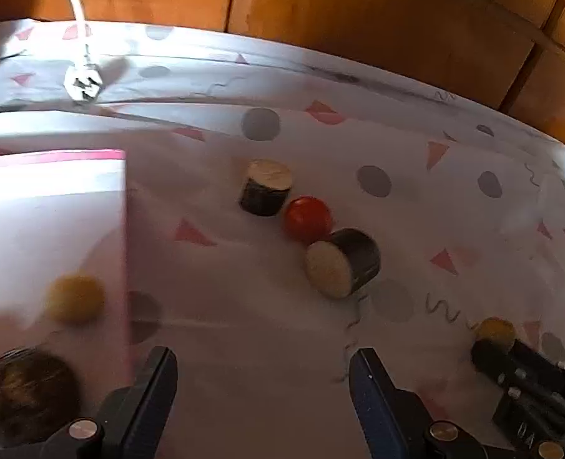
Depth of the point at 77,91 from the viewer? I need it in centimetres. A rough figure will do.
approximately 28 centimetres
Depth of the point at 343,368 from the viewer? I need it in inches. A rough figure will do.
approximately 7 inches
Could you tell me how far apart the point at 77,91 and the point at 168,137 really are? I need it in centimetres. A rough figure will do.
approximately 11 centimetres
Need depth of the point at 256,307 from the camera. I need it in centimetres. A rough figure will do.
approximately 20 centimetres
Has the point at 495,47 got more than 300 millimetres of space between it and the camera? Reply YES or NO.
YES
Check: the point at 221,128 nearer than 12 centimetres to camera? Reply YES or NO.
NO
